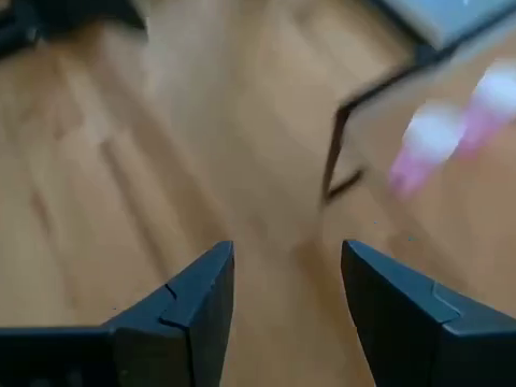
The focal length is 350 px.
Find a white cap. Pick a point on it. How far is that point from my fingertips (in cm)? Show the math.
Where the fingertips would meet: at (294, 253), depth ≈ 10.9 cm
White cap: at (433, 133), depth ≈ 17.9 cm
Forward = object depth − fingertip depth = 17.9 − 10.9 = 7.0 cm
Right of the fingertips ≈ 7.8 cm
Down from the fingertips ≈ -4.9 cm
Distance = √(forward² + right² + down²) = √(7.0² + 7.8² + (-4.9)²) = 11.6 cm
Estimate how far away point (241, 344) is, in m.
0.350
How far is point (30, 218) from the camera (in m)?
0.418
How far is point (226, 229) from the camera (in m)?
0.390
